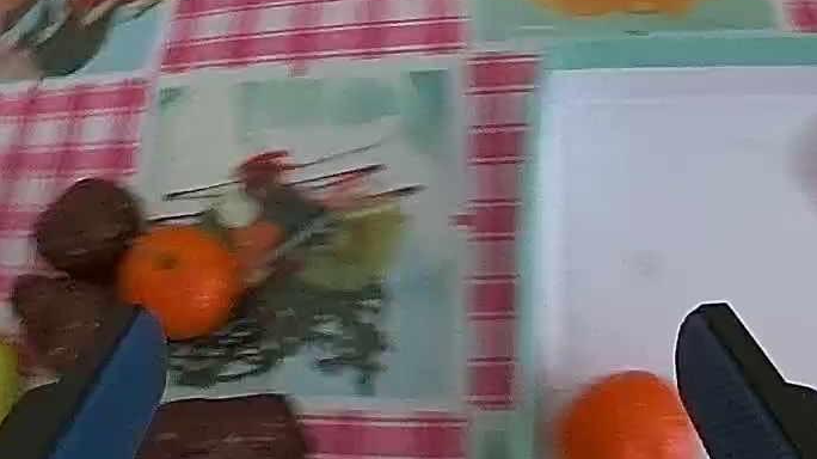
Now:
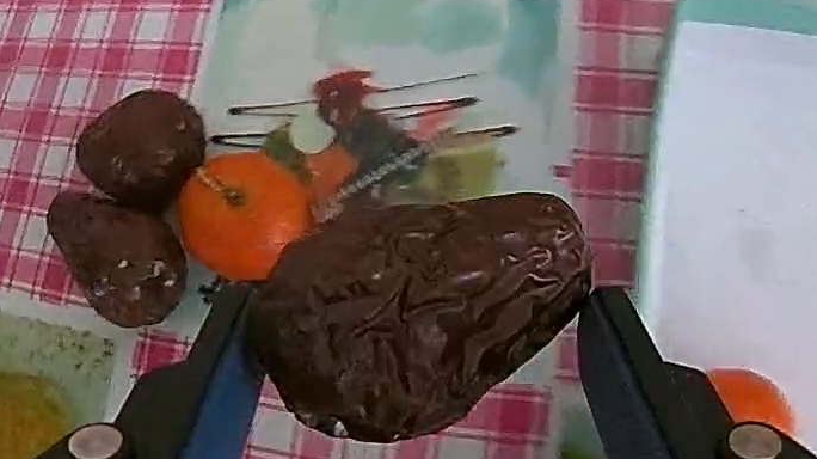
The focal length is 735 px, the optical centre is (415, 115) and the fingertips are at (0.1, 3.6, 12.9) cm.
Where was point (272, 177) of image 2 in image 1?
[199, 244]
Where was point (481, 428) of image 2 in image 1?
[405, 455]
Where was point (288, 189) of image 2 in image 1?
[214, 253]
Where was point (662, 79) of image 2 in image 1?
[534, 118]
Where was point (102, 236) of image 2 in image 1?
[51, 303]
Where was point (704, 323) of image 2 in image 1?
[596, 336]
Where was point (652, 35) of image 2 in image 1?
[532, 90]
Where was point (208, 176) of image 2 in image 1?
[142, 246]
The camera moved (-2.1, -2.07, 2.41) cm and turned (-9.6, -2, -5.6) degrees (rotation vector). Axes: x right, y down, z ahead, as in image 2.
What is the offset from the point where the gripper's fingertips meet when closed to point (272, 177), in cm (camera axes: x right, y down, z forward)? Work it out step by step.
Match in image 1: (199, 244)
Lens distortion: small
Without the rotation = (199, 244) rotated by (9.6, 2, 5.6) degrees = (224, 99)
Shift in y = 99 - 177 = -78 px
Pixels from centre = 99 - 115 = -16 px
Depth = (focal length * move down - pixels from centre * move ahead) / shift = (735 * (-2.07) - (-16) * 2.41) / (-78) = (-1521.45 - (-38.56)) / (-78) = -1482.89 / (-78) = 19.0 cm
Right of the camera = (x - centre x) * depth / focal length = (272 - 415) * 19.0 / 735 = -3.7 cm
Down from the camera = (y - centre y) * depth / focal length = (177 - 115) * 19.0 / 735 = 1.6 cm
From the fingertips = (right, down, depth) - fingertips = (-3.7, 1.6, 19.0) - (0.1, 3.6, 12.9) = (-3.8, -2.0, 6.1) cm
Between the fingers? no
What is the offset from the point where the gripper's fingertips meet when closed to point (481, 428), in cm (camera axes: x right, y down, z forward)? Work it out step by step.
Match in image 1: (405, 455)
Lens distortion: large, but it mostly cancels out here
Without the rotation = (405, 455) rotated by (9.6, 2, 5.6) degrees = (405, 314)
Shift in y = 314 - 428 = -114 px
Pixels from centre = 314 - 115 = 199 px
Depth = (focal length * move down - pixels from centre * move ahead) / shift = (735 * (-2.07) - 199 * 2.41) / (-114) = (-1521.45 - 479.59) / (-114) = -2001.04 / (-114) = 17.6 cm
Right of the camera: about 1.7 cm
Down from the camera: about 8.0 cm
From the fingertips = (right, down, depth) - fingertips = (1.7, 8.0, 17.6) - (0.1, 3.6, 12.9) = (1.6, 4.4, 4.7) cm
Between the fingers? no
